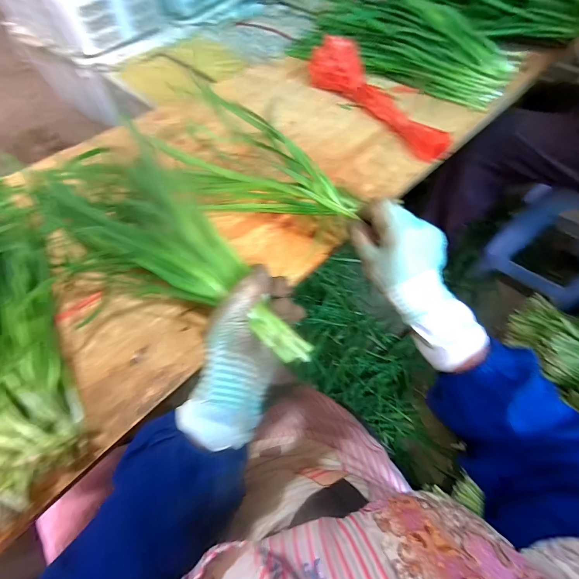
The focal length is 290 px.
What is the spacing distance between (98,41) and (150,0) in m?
0.308

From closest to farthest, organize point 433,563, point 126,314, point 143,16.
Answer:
point 433,563 → point 126,314 → point 143,16

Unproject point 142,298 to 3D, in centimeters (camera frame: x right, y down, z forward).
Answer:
(-17.9, 1.1, 35.9)

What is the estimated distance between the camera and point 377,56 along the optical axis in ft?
2.073

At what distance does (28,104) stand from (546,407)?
2.725 metres

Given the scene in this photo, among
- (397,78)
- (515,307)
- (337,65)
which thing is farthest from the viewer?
(515,307)

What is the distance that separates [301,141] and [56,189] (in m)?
0.400

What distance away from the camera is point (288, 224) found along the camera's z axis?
421mm

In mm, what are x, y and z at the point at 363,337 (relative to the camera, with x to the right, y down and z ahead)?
(248, 162, 988)

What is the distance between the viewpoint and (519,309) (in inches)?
43.00

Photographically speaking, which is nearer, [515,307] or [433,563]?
[433,563]

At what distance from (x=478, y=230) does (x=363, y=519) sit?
3.622ft

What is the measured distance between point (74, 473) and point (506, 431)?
38.7 cm

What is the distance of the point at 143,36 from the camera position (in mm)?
1299

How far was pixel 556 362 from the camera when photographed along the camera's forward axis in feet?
2.345

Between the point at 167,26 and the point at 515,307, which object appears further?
the point at 167,26

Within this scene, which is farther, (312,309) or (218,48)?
(218,48)

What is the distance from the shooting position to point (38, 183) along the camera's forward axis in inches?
17.57

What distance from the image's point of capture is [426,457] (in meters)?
0.794

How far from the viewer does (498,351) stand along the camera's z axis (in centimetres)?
28.3

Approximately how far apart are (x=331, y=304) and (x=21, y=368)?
0.854 metres

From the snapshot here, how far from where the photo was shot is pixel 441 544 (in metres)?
0.203

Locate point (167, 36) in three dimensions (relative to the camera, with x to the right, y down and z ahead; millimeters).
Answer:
(-557, -1152, 1339)
